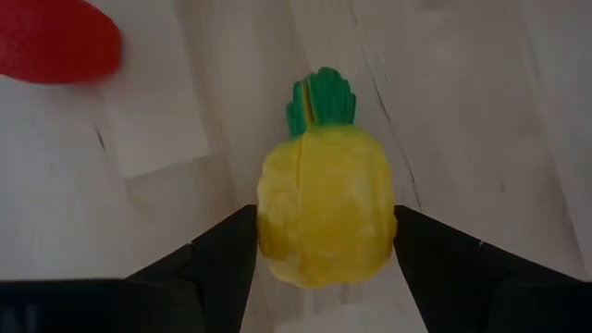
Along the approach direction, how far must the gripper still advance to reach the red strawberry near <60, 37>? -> Something like 2.1 cm.
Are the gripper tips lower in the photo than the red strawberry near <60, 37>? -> Yes.
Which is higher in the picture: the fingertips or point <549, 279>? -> In the picture, the fingertips appear higher than point <549, 279>.
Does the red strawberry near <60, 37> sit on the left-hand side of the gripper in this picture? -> Yes
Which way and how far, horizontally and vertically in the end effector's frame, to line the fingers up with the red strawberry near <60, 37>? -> Go 9.7 cm to the left and 6.4 cm up.
